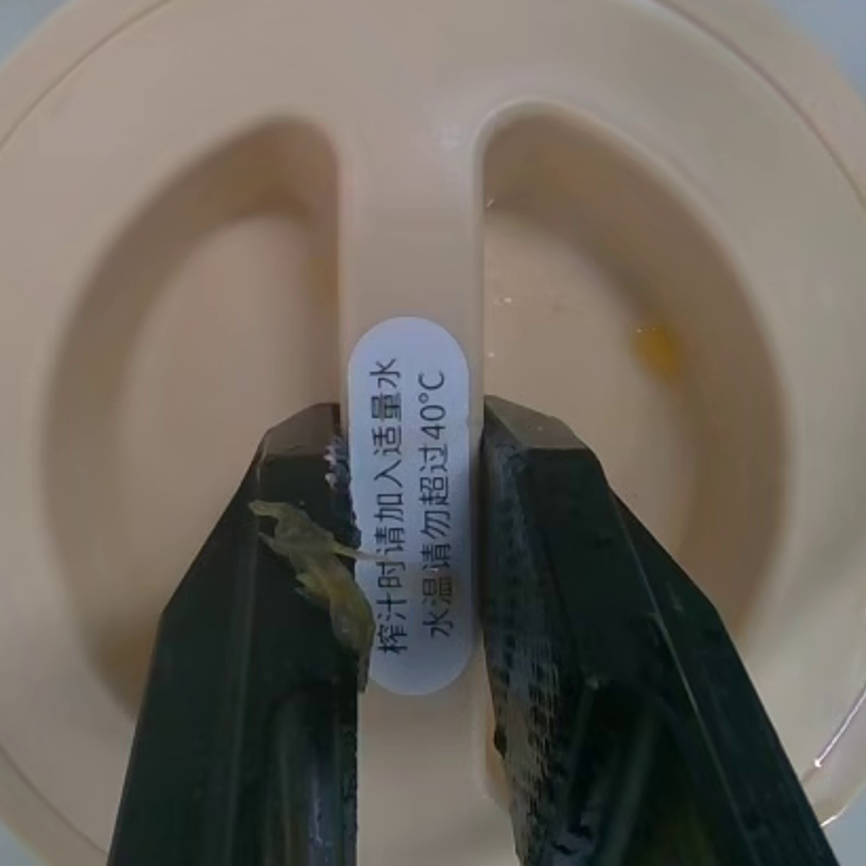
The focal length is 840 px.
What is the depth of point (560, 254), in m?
0.11
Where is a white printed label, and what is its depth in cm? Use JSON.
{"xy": [406, 368], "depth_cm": 8.9}
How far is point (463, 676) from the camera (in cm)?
9.0
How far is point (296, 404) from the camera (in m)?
0.11
